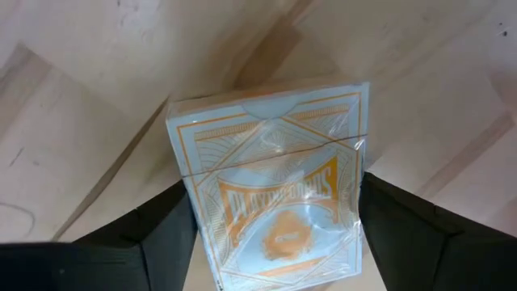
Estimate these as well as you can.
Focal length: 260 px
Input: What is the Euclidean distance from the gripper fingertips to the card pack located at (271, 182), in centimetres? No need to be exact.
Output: 3cm
